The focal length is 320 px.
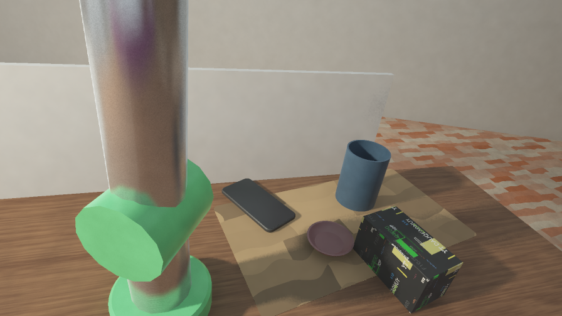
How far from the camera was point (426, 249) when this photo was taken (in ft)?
1.447

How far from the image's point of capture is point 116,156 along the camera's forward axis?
0.251 meters

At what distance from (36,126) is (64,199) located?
1.309 feet

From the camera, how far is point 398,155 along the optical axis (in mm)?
2415

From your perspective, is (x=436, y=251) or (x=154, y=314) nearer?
(x=154, y=314)

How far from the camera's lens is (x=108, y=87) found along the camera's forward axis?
8.69 inches

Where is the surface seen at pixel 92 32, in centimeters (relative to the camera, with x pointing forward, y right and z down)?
(20.5, -12.2, -8.1)

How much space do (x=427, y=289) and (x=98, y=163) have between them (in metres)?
0.889

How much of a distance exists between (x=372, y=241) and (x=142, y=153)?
0.360 metres

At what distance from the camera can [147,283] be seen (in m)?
0.332

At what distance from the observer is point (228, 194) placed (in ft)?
1.963

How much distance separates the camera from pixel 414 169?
767 mm

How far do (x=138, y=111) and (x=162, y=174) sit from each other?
2.41 inches

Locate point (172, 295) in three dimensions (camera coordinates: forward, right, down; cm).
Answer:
(35.6, -12.2, 15.5)

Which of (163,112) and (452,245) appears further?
(452,245)

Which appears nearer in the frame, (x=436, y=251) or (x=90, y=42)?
(x=90, y=42)

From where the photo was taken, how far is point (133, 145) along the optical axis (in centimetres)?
24.4

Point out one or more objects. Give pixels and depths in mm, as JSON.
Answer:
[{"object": "bowl", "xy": [330, 238], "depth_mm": 533}, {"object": "box", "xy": [405, 258], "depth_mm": 425}, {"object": "mug", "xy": [362, 175], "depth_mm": 567}, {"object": "phone", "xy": [258, 204], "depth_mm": 581}]
